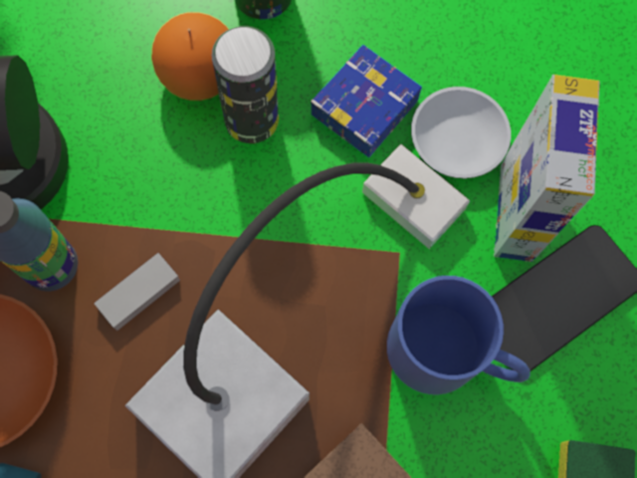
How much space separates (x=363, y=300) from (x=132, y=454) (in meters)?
0.247

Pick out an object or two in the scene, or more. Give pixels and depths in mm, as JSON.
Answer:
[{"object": "box", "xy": [548, 168], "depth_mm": 638}, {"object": "mug", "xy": [449, 338], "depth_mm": 777}]

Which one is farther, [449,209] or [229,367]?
[449,209]

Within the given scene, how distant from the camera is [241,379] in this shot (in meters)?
0.717

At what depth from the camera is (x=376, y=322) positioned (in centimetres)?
78.5

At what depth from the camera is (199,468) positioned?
0.695 metres

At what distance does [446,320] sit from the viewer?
78.2cm

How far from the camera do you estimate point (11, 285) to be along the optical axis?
78.9 centimetres

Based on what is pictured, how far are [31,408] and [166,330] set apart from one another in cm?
13.3

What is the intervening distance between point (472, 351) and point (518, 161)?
0.175 meters

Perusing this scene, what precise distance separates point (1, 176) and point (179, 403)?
263mm

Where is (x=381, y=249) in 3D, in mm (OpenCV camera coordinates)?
(60, 10, 806)

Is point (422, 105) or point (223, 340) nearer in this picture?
point (223, 340)

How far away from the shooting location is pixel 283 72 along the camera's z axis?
2.824 feet

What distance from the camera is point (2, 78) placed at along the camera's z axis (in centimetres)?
68.0

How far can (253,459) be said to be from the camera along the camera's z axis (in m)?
0.728

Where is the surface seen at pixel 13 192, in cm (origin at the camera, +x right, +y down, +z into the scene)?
(-27.8, -4.2, 77.9)

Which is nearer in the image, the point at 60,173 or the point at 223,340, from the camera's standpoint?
the point at 223,340
